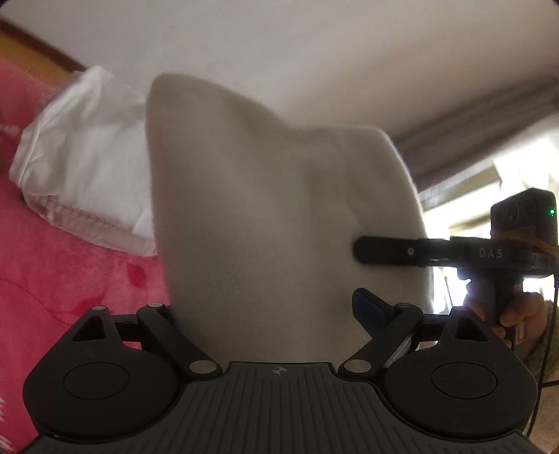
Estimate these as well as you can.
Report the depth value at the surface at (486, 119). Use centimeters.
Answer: It's 106.9 cm away.
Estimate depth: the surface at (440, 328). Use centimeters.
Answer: I'd say 8.2 cm.
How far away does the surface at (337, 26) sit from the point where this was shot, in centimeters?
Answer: It's 86.9 cm away.
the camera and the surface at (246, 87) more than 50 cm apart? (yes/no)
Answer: Yes
